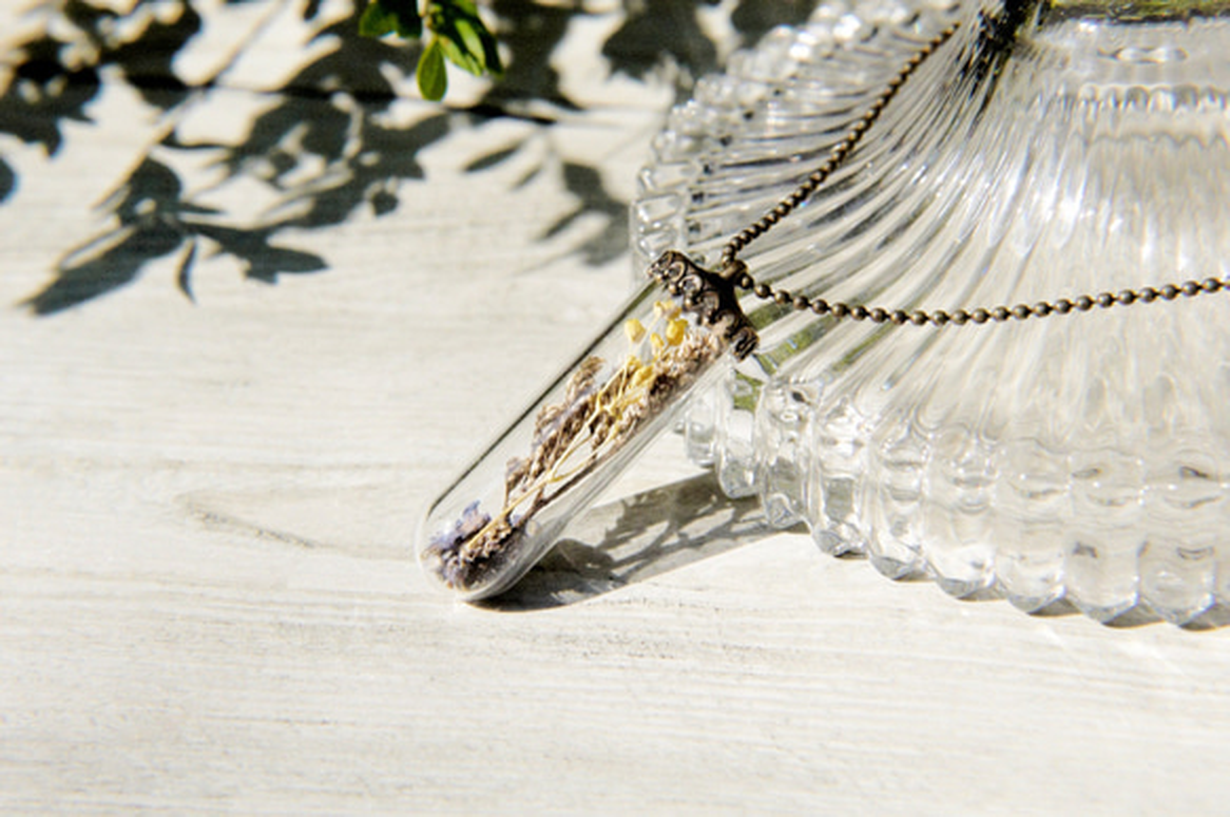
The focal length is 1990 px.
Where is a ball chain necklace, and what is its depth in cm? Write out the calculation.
Pixel: (655, 385)
Opposite edges: (420, 537), (1224, 283)
Size in the image = √((1224 − 420)² + (537 − 283)²) = 843 px
True size ≈ 9.8 cm
Distance from the camera = focal length × true size ÷ size in the image = 1990 × 9.8 ÷ 843 = 23.1 cm
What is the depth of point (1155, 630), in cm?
22.7
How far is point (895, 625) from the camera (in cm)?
22.9
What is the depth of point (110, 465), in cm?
26.1
